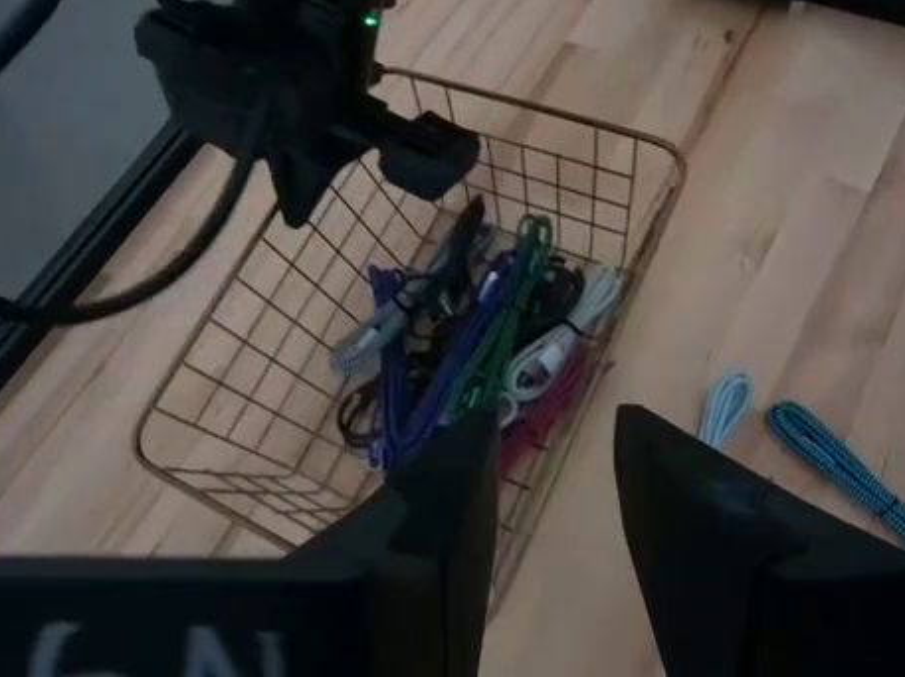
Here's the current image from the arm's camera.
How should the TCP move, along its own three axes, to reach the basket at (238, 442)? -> The gripper should go 8.1 in to the left, 7.2 in down and 12.2 in forward.
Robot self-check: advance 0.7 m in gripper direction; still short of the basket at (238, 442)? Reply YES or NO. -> NO
